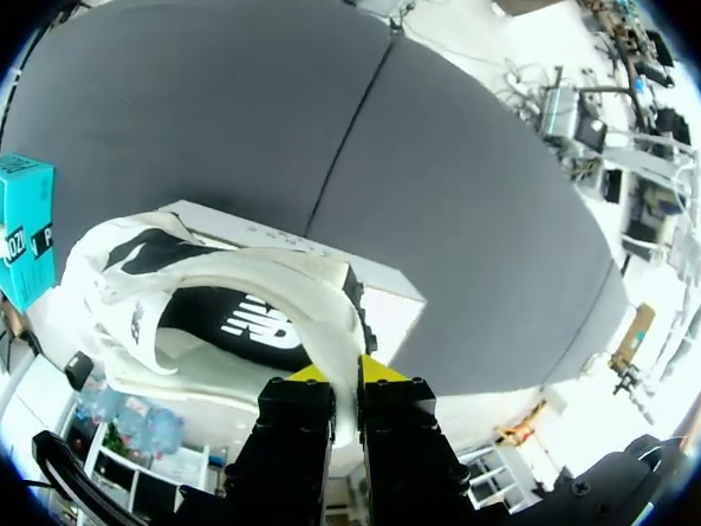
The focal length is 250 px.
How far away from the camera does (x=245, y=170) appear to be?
31.2 cm

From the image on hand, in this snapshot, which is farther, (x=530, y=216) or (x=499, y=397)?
(x=499, y=397)

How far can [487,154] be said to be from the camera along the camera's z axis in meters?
0.367

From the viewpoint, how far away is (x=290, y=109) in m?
0.291

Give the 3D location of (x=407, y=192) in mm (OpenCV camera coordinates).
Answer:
(88, -109, 368)

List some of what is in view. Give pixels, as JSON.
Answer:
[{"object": "sneaker", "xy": [206, 316]}]

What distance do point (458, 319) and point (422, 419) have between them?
1.554 ft

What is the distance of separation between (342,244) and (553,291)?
64.6 cm

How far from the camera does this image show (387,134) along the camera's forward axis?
1.079 ft

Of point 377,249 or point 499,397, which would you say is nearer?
point 377,249

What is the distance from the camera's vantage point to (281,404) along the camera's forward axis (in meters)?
0.074

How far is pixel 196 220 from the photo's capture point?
26.2 cm

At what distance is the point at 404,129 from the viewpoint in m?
0.330

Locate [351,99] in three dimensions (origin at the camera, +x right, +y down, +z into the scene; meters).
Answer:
(0.002, -0.232, 0.301)

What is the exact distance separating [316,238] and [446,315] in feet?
1.003

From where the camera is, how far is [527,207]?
1.396 ft

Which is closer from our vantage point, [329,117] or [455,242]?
[329,117]

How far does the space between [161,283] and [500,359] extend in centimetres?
79.0
